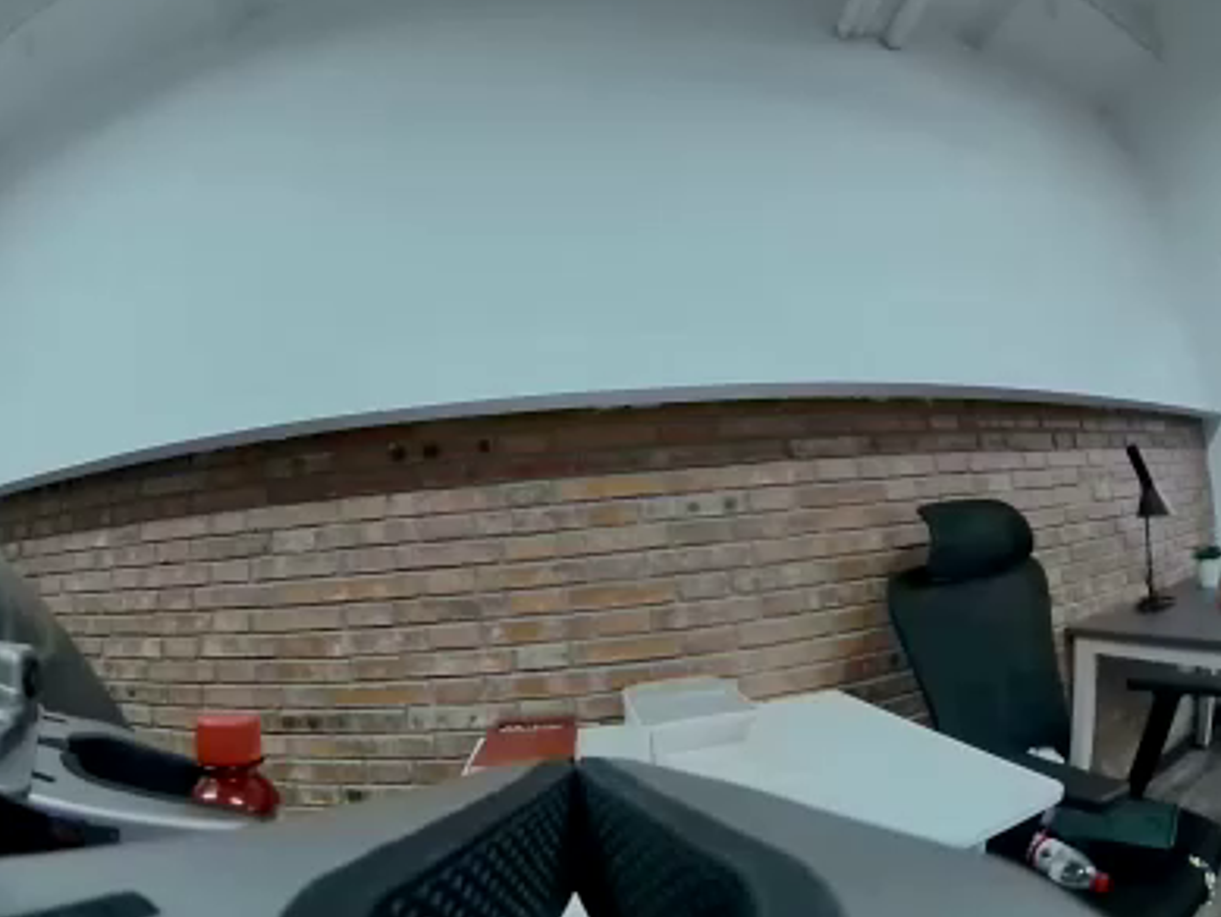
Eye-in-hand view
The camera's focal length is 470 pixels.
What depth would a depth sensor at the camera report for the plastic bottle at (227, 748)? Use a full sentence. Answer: In this image, the depth of the plastic bottle at (227, 748) is roughly 16.8 cm.
